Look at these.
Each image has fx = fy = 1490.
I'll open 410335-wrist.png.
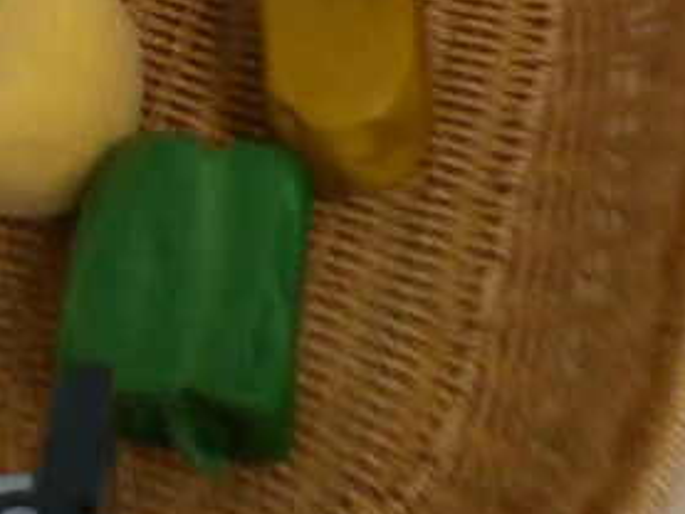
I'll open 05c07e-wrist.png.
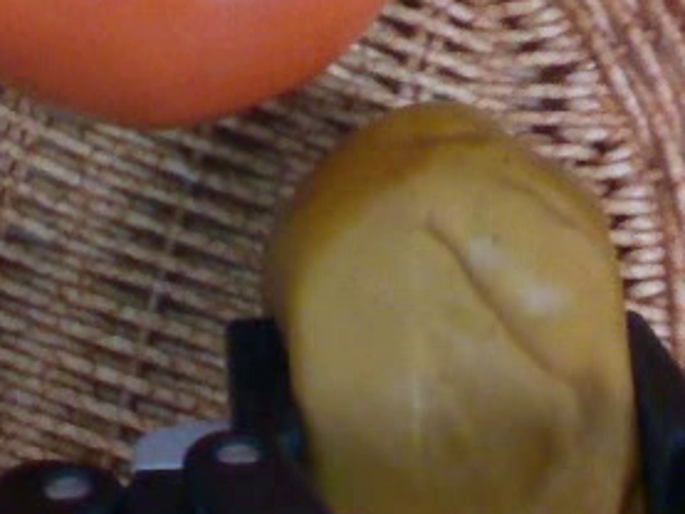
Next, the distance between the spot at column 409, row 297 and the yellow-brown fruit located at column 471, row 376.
1 cm.
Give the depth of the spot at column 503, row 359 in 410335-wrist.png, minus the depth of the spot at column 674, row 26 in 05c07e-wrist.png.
18 cm.
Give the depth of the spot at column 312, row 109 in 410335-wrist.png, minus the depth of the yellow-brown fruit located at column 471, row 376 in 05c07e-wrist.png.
23 cm.
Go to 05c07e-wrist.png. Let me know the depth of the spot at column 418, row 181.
18 cm.
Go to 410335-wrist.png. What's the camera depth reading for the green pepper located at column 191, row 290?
37 cm.
